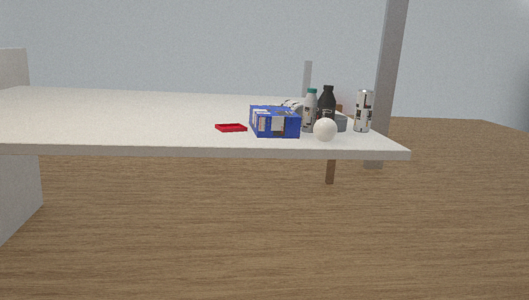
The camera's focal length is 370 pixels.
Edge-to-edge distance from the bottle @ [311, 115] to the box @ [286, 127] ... 1.2 inches
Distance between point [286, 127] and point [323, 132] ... 4.1 inches
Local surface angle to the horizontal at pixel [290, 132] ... 90°
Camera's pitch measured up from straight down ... 74°
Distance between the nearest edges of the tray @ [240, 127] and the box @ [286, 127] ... 0.7 inches
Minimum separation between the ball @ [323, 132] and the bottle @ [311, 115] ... 2.6 inches
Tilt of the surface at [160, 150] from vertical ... 0°
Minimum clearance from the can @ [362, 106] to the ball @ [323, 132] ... 6.4 inches
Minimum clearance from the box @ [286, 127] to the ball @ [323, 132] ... 1.4 inches
